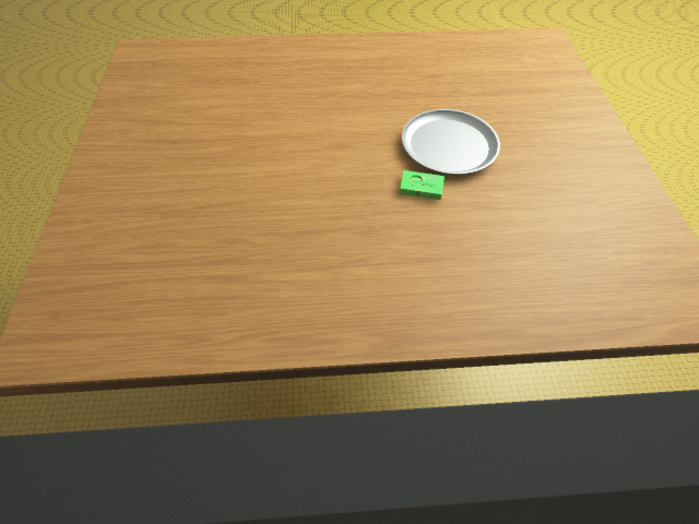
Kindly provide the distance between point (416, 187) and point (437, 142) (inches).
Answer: 5.1
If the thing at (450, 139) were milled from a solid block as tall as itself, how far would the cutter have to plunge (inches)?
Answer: 0.4
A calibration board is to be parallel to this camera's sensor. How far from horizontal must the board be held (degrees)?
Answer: 36
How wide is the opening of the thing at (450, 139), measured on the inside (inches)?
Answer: 6.5
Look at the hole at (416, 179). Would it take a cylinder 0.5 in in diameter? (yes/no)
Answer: Yes.
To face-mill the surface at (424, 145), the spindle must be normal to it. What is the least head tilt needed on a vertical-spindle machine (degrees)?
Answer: 0
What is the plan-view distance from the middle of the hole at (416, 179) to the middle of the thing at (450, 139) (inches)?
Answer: 4.7
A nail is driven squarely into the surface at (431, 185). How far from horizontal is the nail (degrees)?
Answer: 90
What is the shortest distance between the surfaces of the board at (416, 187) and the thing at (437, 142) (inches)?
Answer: 0.3
